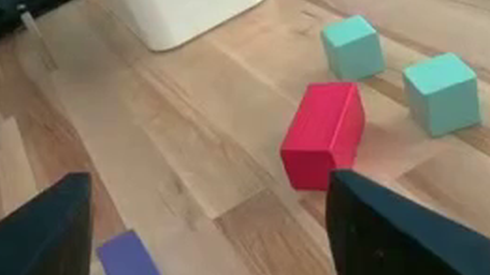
Moving the red block @ [324, 135] away from the photo's centre by pushing: which side is the pusher on, left or right?

left

If a divider is placed between the teal block @ [440, 79] and the red block @ [324, 135], on which side of it in the image does the red block @ [324, 135] end up, right or left?

left

